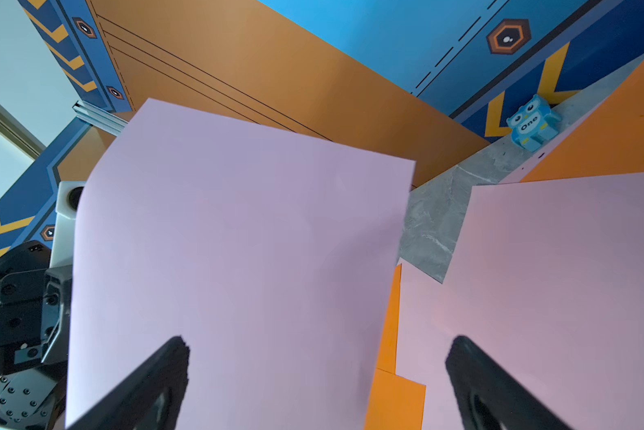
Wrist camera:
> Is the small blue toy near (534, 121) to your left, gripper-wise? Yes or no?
no
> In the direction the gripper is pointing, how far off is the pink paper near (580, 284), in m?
0.138 metres
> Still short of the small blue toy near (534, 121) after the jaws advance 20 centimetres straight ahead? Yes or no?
yes
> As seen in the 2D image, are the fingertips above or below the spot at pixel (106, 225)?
below
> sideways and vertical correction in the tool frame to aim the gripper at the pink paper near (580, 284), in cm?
right: 25.0 centimetres, down: 10.1 centimetres
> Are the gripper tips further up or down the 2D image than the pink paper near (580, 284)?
down
